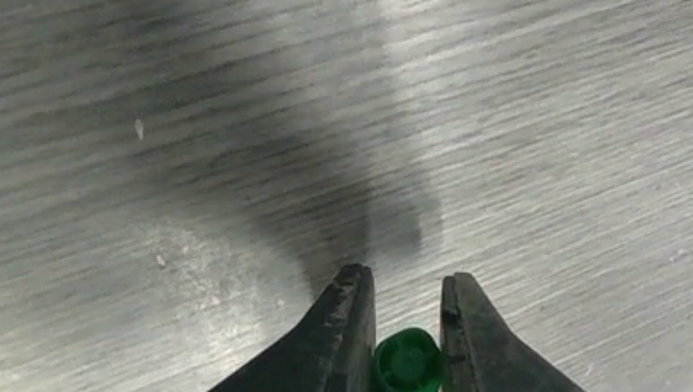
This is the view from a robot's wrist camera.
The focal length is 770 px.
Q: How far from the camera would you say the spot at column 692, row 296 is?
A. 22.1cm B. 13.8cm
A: A
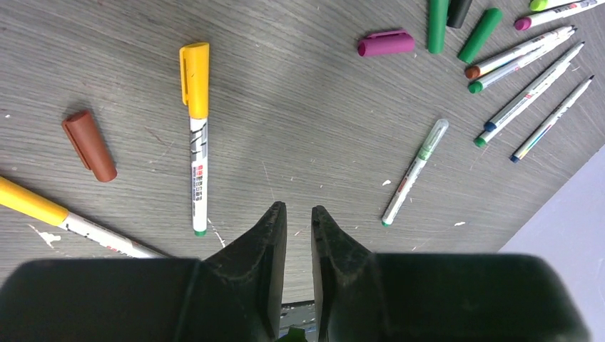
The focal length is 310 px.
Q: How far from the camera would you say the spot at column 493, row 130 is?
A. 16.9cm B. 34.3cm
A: B
